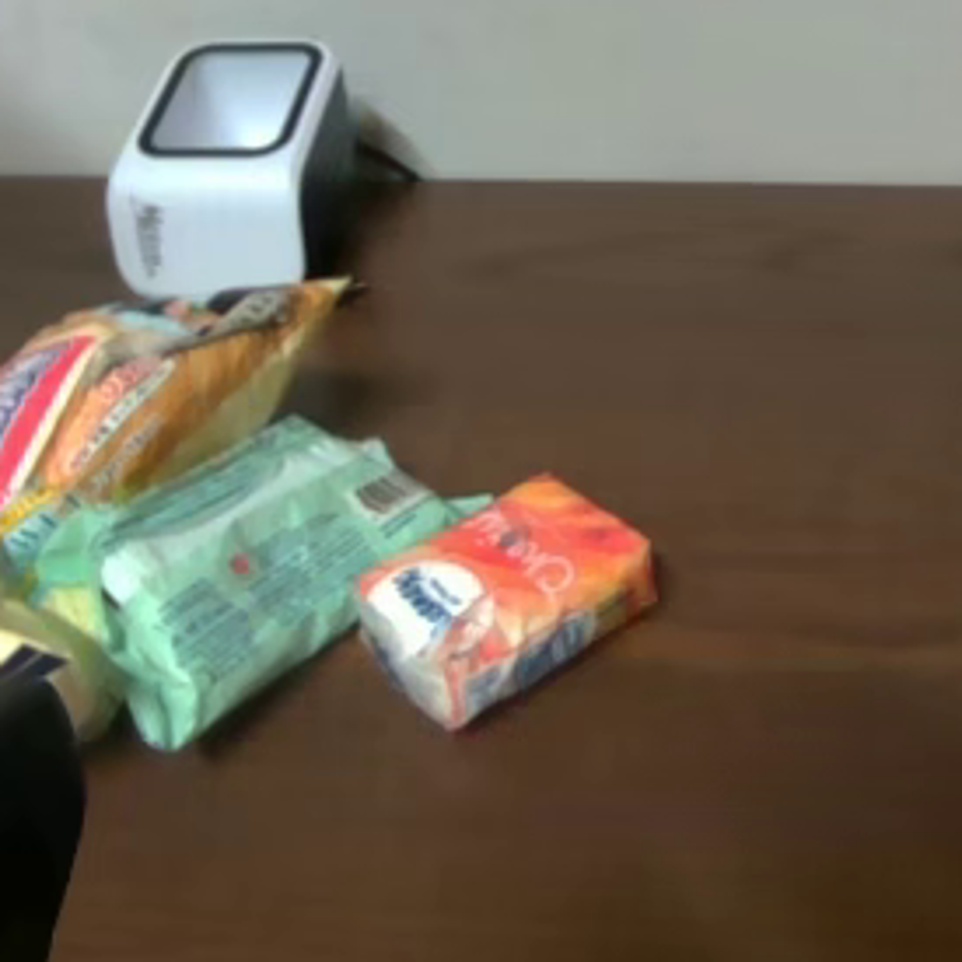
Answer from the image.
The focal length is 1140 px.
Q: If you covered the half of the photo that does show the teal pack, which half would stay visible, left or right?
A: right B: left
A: A
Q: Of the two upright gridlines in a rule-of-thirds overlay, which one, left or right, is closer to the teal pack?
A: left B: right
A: A
